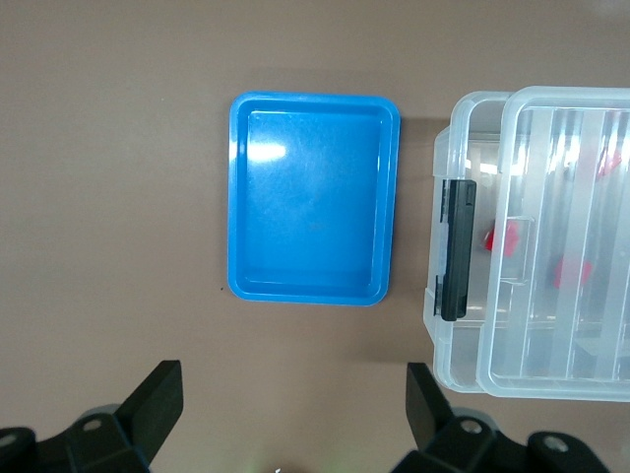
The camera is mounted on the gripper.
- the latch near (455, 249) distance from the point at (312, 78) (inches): 13.8
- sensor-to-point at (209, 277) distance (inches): 25.9
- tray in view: 1
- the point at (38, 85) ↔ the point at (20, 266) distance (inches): 12.0
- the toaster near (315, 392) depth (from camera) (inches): not in view
